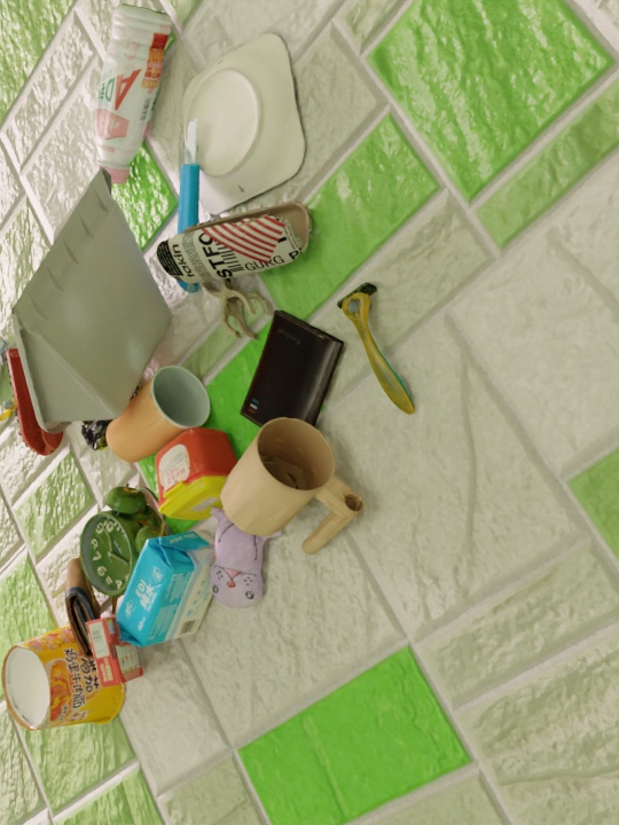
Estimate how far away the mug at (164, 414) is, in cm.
121.0
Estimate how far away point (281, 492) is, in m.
1.008
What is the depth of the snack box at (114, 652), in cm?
123.2
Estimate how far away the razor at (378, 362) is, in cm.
100.0
